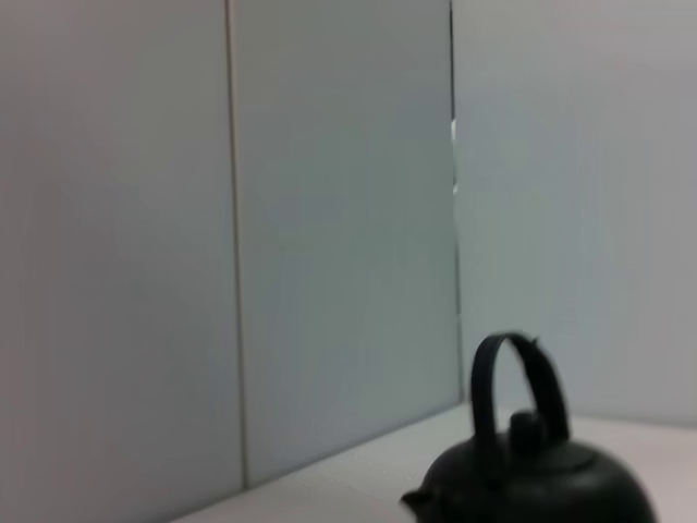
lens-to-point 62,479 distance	469 millimeters
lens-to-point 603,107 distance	792 millimeters
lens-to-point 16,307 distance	446 millimeters
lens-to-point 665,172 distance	753 millimeters
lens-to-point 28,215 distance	452 millimeters
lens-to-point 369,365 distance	738 millimeters
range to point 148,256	523 millimeters
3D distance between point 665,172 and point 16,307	670 millimeters
